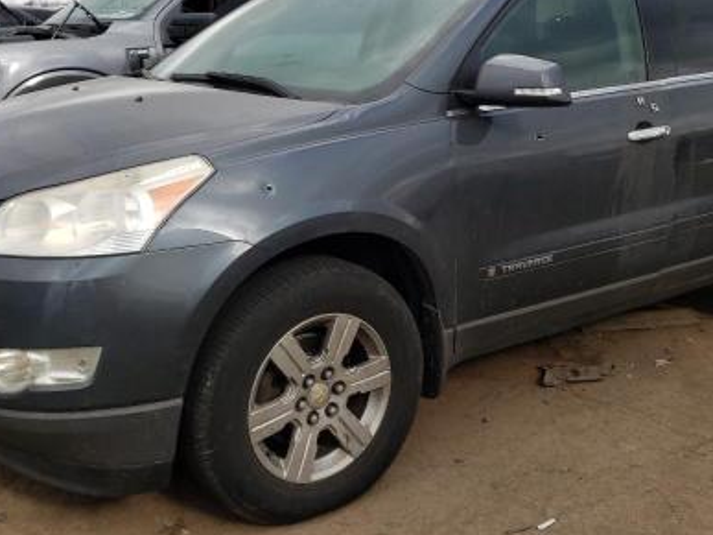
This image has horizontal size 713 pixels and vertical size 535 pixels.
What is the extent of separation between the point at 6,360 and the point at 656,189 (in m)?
2.52

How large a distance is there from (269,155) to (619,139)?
4.97ft

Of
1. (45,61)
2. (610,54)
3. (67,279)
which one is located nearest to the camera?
(67,279)

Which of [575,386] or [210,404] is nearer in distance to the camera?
[210,404]

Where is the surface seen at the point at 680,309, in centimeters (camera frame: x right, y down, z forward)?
(172, 22, 532)

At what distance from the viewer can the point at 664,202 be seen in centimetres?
399

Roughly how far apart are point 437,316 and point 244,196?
2.88 feet

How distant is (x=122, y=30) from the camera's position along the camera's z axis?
7.63 m

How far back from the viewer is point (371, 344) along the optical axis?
3.15 m

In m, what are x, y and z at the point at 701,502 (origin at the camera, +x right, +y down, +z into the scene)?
(1.12, 0.76, 3.26)

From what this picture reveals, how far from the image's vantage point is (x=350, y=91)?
3.32 meters

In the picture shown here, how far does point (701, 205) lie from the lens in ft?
13.6

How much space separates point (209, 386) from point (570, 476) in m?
1.37

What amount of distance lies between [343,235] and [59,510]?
1.25 m

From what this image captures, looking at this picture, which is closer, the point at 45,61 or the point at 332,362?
the point at 332,362

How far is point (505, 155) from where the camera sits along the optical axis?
3426 millimetres

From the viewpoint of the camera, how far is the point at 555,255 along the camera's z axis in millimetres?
3649

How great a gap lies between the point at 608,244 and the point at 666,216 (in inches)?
14.2

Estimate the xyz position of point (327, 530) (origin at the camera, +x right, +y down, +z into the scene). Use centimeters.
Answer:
(-9, 80, 307)

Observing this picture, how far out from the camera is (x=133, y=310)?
104 inches

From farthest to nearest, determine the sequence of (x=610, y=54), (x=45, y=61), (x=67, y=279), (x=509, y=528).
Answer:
1. (x=45, y=61)
2. (x=610, y=54)
3. (x=509, y=528)
4. (x=67, y=279)

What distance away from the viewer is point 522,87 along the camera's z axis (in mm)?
3178

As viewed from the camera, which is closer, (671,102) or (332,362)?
(332,362)
